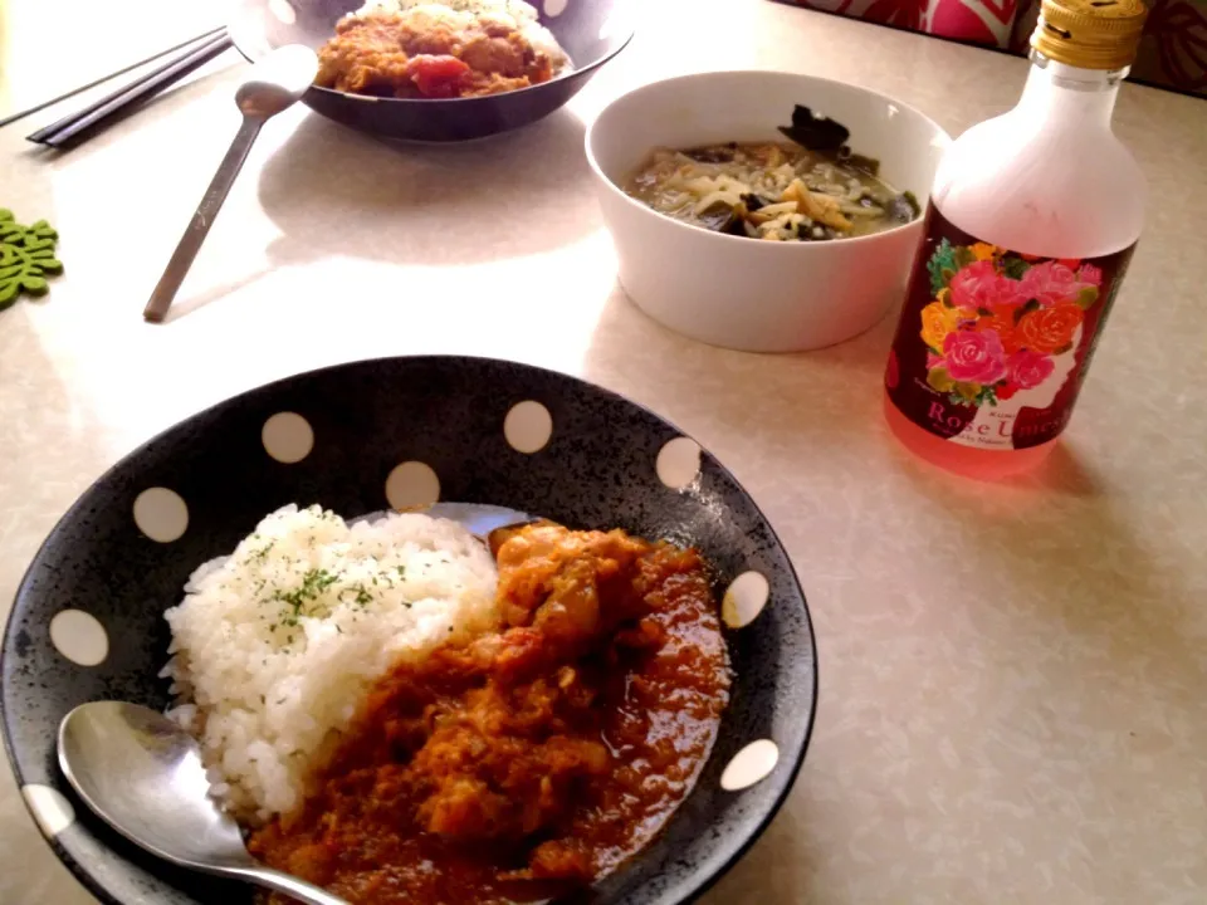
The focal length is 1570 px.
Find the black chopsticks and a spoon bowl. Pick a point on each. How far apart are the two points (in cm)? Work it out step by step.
Black chopsticks: at (133, 91), depth ≈ 66.5 cm
Spoon bowl: at (147, 784), depth ≈ 41.2 cm
Difference across the image ≈ 25.4 cm
Depth difference = 66.5 − 41.2 = 25.3 cm
Total distance = √(difference across the image² + depth difference²) = √(25.4² + 25.3²) = 35.9 cm
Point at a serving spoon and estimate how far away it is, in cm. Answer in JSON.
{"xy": [255, 112], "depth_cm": 61.1}
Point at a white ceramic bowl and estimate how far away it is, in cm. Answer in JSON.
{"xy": [742, 265], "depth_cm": 51.9}
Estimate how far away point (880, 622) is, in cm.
47.4
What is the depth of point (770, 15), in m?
0.782
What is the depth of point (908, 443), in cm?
52.2
